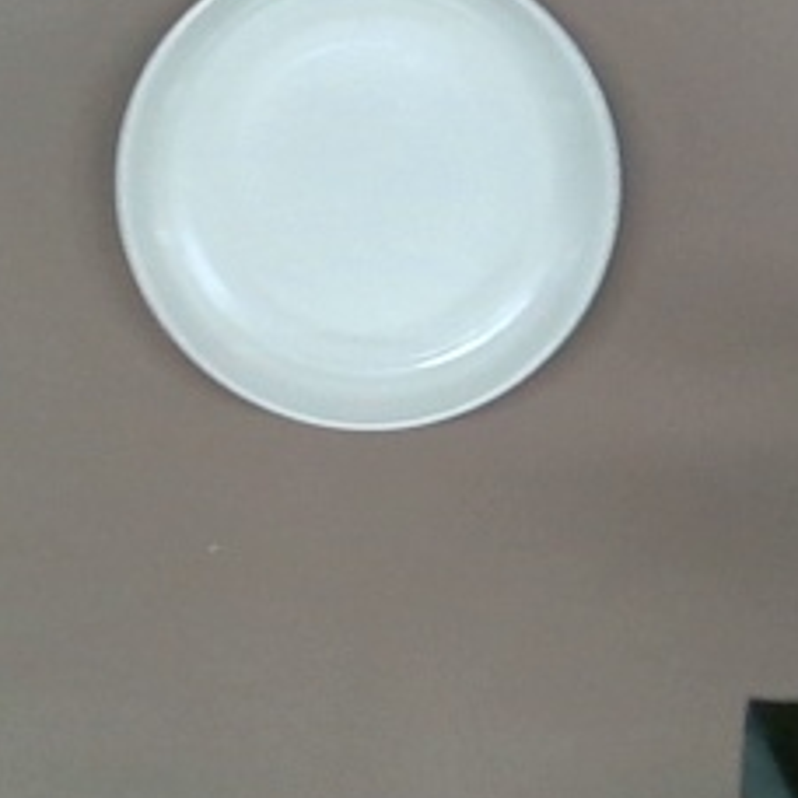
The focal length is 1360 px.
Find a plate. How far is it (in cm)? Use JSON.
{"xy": [372, 176], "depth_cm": 55.7}
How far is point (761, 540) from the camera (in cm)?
59.7
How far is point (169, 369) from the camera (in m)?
0.58
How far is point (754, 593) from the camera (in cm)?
60.2
